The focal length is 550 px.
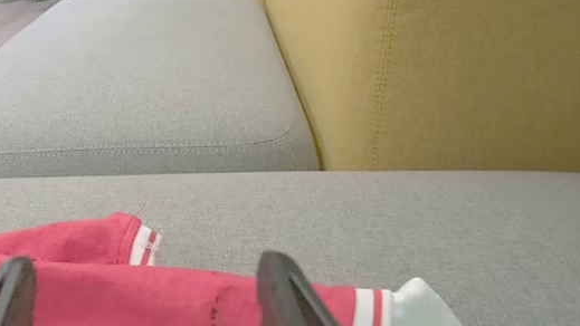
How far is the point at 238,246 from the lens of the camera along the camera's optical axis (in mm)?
367

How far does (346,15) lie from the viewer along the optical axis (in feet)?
2.095

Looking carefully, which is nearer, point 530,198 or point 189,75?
point 530,198

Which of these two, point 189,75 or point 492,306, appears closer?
point 492,306

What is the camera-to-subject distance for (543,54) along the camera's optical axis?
58.0cm

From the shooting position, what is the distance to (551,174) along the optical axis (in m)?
0.548

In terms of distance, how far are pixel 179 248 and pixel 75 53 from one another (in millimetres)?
613

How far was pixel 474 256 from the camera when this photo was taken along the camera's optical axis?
379 mm

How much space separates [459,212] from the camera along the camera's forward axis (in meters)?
0.435

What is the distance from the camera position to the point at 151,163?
2.065 ft

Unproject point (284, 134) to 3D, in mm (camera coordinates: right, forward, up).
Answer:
(-9, 688, 33)

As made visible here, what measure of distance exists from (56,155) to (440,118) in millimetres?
415

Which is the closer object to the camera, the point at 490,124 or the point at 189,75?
the point at 490,124

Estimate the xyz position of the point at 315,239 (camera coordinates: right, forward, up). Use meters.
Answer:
(0.016, 0.384, -0.052)

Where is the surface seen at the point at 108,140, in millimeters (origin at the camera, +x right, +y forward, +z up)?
(-211, 631, 30)

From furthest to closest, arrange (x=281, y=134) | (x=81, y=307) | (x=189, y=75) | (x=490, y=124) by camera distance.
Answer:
1. (x=189, y=75)
2. (x=281, y=134)
3. (x=490, y=124)
4. (x=81, y=307)

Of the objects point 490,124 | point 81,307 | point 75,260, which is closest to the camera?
point 81,307

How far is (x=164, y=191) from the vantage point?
17.46 inches

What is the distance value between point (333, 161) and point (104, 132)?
0.277 m

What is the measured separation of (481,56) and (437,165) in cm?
11.4

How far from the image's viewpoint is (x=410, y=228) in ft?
1.331

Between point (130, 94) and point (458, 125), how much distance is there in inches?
15.04

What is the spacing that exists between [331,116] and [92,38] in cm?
47.5
